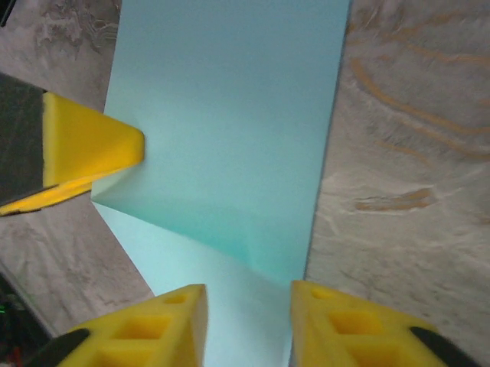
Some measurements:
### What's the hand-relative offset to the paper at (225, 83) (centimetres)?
Left: 1.0 centimetres, up: 5.6 centimetres and forward: 6.9 centimetres

